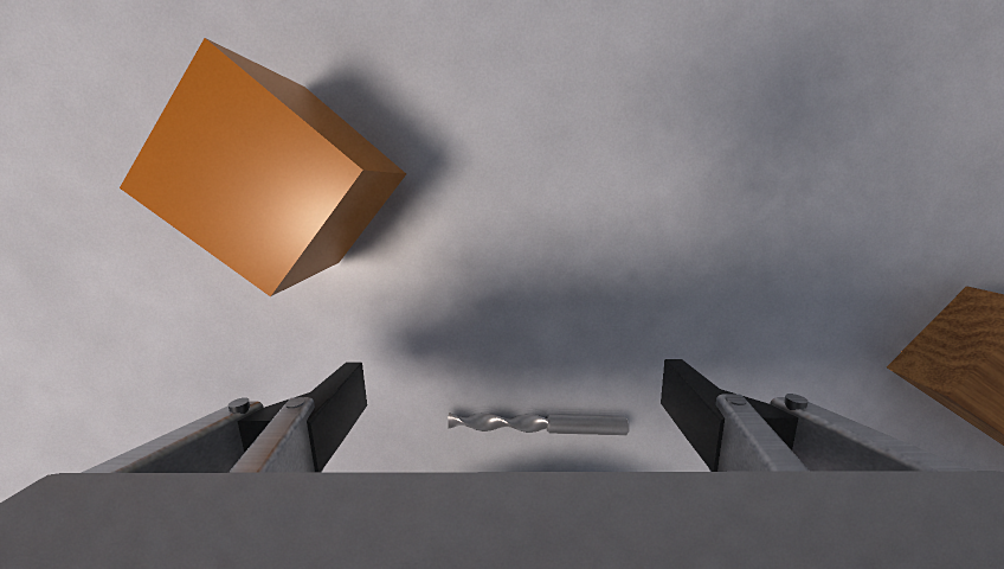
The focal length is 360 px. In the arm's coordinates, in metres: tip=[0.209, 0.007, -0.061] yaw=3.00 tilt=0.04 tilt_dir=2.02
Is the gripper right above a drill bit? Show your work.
Drill bit: at (546, 422)
Spot straight below the gripper: (509, 342)
Error right in the image ≈ 0.015 m
Error up in the image ≈ -0.035 m
Image right, in the arm's axes = (cos(yaw), sin(yaw)) = (cos(3.00), sin(3.00)) = (-0.990, 0.141)
Image up, in the arm's axes = (-sin(yaw), cos(yaw)) = (-0.141, -0.990)
Move = error right · image right + error up · image up = 0.015 · (-0.990, 0.141) + (-0.035) · (-0.141, -0.990) = (-0.010, 0.037) m
New position = tip + move = (0.209, 0.007) + (-0.010, 0.037) = (0.199, 0.044) m
Distance to move = √((-0.010)² + 0.037²) = 0.038 m
Lined up (within 0.02 m)? 0.038 ≥ 0.02, so no
